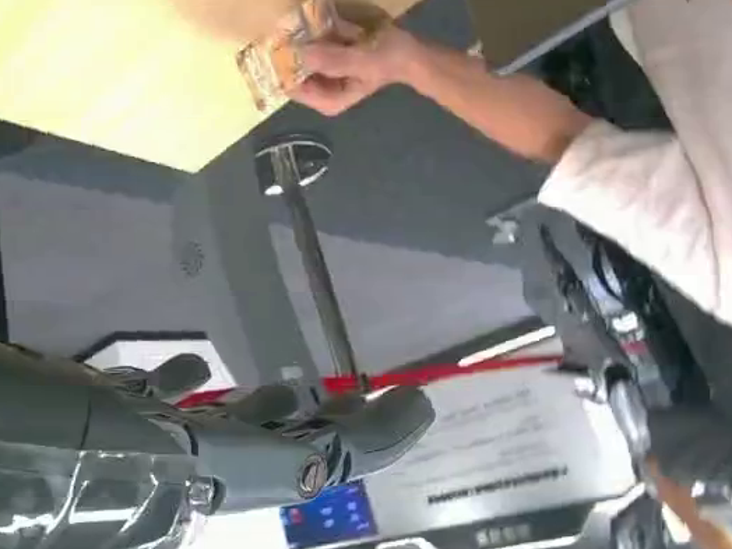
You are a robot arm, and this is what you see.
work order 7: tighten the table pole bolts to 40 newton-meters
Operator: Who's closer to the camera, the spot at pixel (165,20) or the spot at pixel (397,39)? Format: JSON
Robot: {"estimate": "spot at pixel (165,20)"}
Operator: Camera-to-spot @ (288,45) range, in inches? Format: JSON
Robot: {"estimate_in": 19.5}
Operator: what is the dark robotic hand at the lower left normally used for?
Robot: it's normally used for grasping and handling objects.
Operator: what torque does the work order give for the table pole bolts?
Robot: it gives 40 newton-meters.
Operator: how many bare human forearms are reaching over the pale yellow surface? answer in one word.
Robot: one
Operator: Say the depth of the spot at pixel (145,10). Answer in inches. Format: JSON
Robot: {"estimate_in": 16.9}
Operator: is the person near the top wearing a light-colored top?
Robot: yes, their sleeve is a whitish color.
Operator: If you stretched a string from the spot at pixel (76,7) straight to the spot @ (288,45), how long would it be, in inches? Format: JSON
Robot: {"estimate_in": 6.7}
